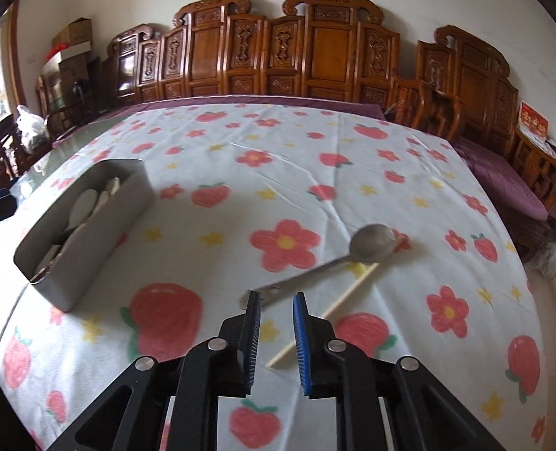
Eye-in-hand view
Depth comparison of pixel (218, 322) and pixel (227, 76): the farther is pixel (227, 76).
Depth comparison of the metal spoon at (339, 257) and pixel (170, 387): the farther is the metal spoon at (339, 257).
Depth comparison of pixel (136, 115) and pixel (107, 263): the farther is pixel (136, 115).
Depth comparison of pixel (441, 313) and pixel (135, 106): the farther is pixel (135, 106).
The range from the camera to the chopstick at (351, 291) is 0.194m.
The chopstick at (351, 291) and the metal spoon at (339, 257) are 0.037m apart.
